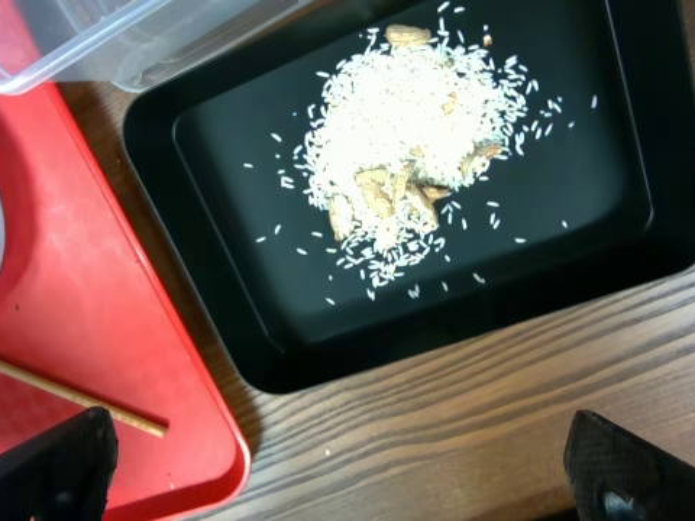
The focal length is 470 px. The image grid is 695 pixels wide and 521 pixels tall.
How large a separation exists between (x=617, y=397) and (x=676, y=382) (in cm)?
3.7

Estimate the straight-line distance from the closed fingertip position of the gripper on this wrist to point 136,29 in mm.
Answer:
174

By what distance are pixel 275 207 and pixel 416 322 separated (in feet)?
0.371

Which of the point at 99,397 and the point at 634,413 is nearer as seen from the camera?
the point at 634,413

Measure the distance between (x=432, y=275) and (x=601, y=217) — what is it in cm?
10.3

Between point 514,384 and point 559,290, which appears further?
point 514,384

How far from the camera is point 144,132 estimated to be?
9.96 inches

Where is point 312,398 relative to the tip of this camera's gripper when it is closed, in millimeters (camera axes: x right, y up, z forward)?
(-23, -62, 235)

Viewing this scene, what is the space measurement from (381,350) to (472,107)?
6.00 inches

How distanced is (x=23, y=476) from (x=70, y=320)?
0.295 meters

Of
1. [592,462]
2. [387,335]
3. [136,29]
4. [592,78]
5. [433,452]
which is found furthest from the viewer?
[433,452]

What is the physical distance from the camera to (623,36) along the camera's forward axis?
0.242 metres

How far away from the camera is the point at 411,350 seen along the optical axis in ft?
0.935

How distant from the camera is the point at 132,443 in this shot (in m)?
0.352

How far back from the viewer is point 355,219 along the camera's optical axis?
0.283 m

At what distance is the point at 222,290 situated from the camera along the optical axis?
28.5 centimetres

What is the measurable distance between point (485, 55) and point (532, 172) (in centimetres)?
7.0

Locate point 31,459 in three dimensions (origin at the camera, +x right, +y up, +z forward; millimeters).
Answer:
(-48, -30, 69)

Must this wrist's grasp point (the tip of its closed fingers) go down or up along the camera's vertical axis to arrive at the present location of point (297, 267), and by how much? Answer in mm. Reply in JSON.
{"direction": "up", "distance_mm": 31}

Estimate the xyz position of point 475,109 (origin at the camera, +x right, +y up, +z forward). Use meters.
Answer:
(0.070, 0.083, 0.258)

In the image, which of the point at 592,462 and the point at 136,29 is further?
the point at 136,29

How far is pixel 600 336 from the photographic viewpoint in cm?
30.0

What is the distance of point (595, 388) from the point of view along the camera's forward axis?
311mm

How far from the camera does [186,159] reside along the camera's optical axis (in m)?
0.282

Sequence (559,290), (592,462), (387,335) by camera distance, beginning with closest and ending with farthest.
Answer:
(592,462), (559,290), (387,335)

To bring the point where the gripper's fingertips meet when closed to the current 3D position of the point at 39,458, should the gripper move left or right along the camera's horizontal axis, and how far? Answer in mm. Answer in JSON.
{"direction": "left", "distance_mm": 46}

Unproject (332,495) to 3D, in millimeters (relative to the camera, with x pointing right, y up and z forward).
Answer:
(-11, -178, 354)
